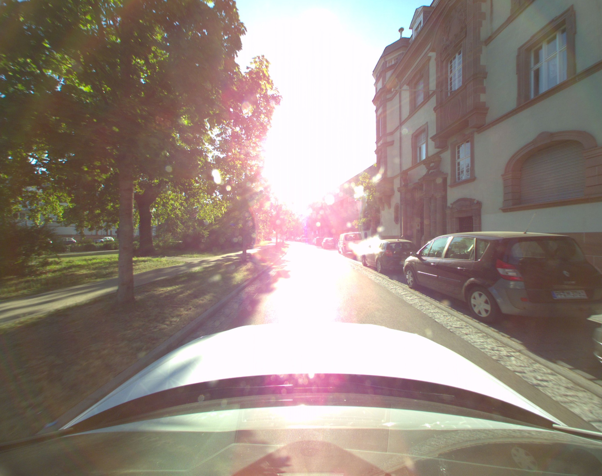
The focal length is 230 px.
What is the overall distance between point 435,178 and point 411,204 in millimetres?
3425

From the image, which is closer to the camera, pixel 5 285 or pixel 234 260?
pixel 5 285

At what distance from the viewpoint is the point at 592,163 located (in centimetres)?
727

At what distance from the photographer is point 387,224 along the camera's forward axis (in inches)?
854

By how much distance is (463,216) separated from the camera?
42.4 ft

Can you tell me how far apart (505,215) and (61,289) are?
16227 mm

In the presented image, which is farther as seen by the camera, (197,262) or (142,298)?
(197,262)

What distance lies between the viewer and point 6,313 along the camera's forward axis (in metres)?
4.00

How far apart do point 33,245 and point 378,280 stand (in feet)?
34.9

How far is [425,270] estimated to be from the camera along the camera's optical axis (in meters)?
5.86

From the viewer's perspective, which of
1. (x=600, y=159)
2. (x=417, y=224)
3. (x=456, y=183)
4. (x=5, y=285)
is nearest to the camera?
(x=5, y=285)

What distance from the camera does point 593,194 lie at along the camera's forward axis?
718cm

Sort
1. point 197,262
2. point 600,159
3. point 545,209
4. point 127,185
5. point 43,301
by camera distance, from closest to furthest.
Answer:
point 127,185 < point 43,301 < point 600,159 < point 545,209 < point 197,262

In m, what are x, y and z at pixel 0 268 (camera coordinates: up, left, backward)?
(-0.93, 9.04, -6.68)

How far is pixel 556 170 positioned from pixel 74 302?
15367 mm

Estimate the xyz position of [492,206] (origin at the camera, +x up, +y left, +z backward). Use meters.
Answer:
(1.42, -8.97, -10.80)

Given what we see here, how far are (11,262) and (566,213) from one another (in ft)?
56.8

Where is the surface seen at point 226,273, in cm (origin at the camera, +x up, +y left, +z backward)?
(-141, 308, -878)

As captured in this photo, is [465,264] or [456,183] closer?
[465,264]

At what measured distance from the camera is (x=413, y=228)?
17.3 meters

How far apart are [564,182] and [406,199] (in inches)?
362

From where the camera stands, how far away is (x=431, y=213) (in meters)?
14.9

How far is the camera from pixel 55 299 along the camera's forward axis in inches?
197
